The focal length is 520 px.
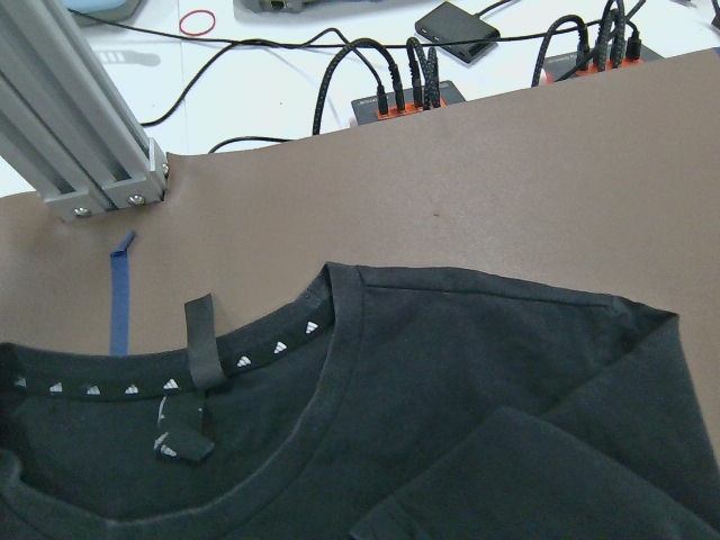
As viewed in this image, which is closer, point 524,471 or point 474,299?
point 524,471

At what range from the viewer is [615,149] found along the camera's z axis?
1.033 ft

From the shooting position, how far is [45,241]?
12.33 inches

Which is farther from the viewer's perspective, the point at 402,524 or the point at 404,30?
the point at 404,30

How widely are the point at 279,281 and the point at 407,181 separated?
0.098 m

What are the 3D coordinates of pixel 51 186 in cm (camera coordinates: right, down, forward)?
(-17.3, -4.6, 29.0)

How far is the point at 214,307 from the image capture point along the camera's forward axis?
28.6cm

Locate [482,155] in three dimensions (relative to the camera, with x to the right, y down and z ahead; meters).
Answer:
(0.074, -0.069, 0.320)

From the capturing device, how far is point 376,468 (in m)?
0.239

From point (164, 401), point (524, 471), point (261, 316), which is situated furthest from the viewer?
point (261, 316)

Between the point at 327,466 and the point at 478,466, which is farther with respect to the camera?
the point at 327,466

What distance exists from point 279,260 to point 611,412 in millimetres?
185

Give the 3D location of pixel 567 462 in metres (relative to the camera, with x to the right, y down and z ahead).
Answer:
(0.081, 0.077, 0.205)

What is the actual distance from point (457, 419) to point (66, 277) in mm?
233

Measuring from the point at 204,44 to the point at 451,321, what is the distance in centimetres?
44.1

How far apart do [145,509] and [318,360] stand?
0.340ft

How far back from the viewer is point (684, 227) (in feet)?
0.941

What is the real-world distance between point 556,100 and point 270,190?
19.2cm

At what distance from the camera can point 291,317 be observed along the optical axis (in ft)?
0.909

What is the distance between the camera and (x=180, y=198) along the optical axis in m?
0.318

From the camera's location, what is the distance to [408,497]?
226 millimetres

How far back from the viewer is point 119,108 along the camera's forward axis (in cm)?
27.3

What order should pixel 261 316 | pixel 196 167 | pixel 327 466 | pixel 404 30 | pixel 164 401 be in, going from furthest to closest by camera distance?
pixel 404 30, pixel 196 167, pixel 261 316, pixel 164 401, pixel 327 466
